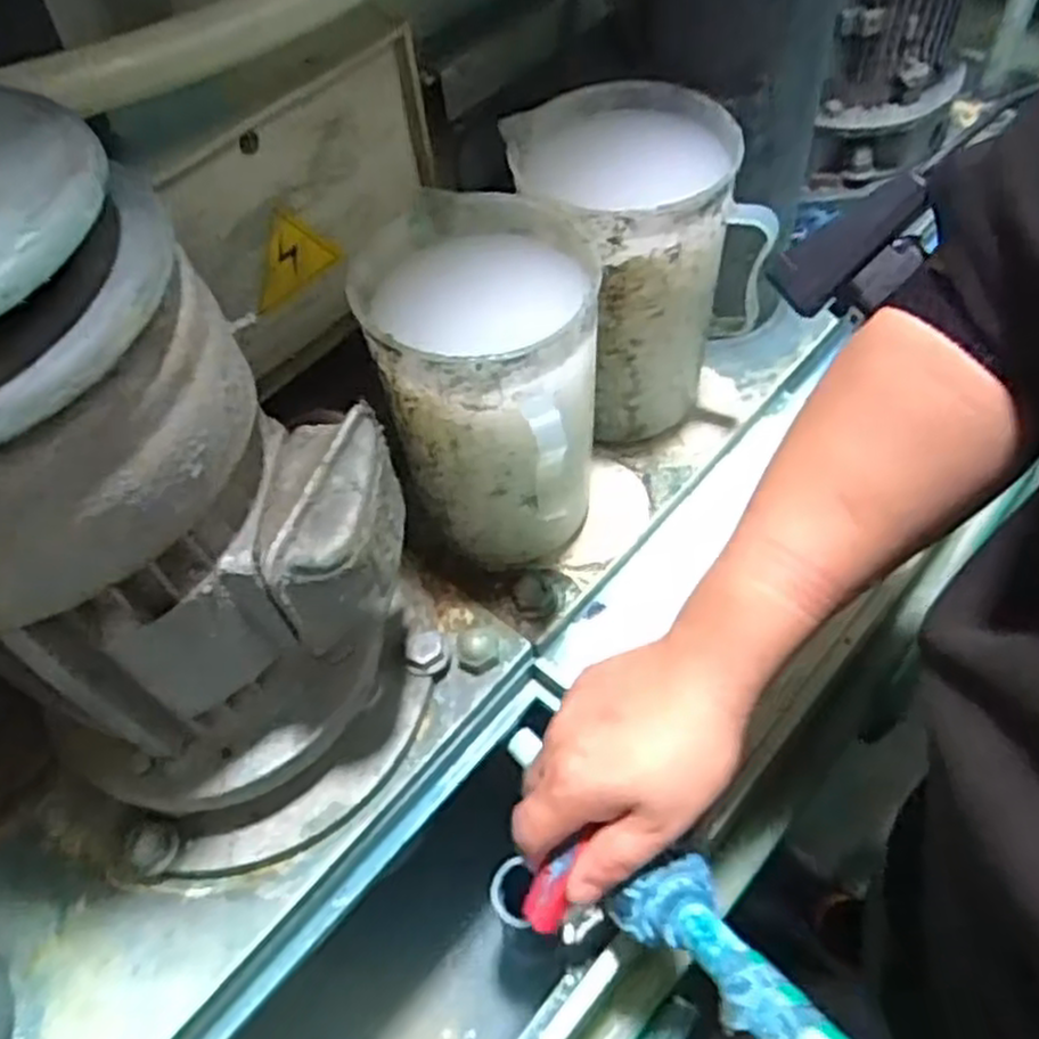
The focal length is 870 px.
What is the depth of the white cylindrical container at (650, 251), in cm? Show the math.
Edge pixels: (573, 90), (679, 423)
Real size ≈ 23.2 cm
Apparent size = √((679 − 573)² + (423 − 90)²) = 349 px
Depth = focal length × real size / apparent size = 870 × 23.2 / 349 = 57.8 cm
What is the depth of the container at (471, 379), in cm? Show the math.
Edge pixels: (486, 193), (488, 569)
Real size ≈ 22.5 cm
Apparent size = √((488 − 486)² + (569 − 193)²) = 376 px
Depth = focal length × real size / apparent size = 870 × 22.5 / 376 = 52.1 cm
